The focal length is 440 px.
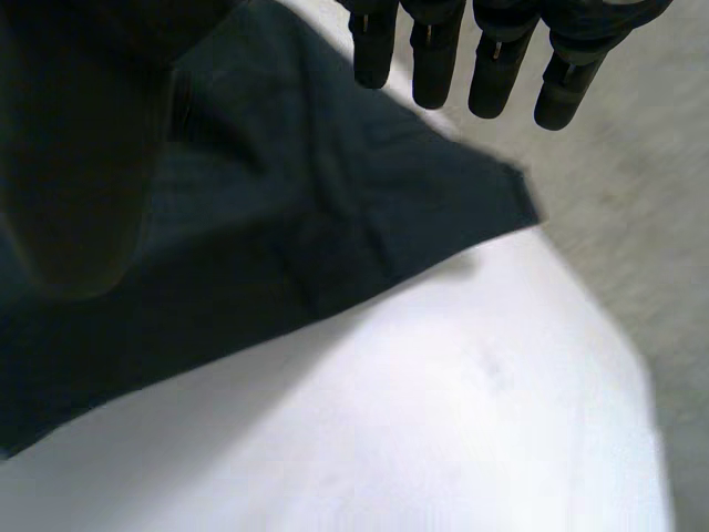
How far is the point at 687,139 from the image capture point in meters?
0.553

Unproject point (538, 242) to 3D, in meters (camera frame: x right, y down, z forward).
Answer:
(0.282, -0.030, 0.653)

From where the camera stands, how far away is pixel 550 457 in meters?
0.337

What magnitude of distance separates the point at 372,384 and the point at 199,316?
0.360ft

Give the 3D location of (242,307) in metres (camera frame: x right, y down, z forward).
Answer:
(-0.058, 0.024, 0.233)

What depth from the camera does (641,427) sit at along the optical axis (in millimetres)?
501

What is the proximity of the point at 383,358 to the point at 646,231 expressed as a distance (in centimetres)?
52.3

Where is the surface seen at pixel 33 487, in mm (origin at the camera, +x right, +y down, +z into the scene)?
(-105, 74, 143)

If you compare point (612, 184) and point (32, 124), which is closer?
point (32, 124)

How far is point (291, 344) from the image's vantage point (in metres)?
0.242

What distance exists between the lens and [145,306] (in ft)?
0.655

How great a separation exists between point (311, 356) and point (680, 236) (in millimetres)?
591

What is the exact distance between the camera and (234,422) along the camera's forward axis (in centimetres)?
19.6

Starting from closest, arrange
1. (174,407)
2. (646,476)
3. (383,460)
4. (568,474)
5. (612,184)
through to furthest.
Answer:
(174,407), (383,460), (568,474), (646,476), (612,184)

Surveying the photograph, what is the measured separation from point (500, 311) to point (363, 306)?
0.187m

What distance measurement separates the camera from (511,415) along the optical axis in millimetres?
336

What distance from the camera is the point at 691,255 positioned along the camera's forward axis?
591 millimetres

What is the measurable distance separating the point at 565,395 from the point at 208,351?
1.162 feet

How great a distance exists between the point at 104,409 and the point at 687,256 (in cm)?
70.5

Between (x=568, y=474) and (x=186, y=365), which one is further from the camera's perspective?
(x=568, y=474)

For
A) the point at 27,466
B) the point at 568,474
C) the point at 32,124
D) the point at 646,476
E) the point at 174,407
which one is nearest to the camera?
the point at 32,124

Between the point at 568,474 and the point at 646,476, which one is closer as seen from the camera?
the point at 568,474

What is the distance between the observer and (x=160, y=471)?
0.167m
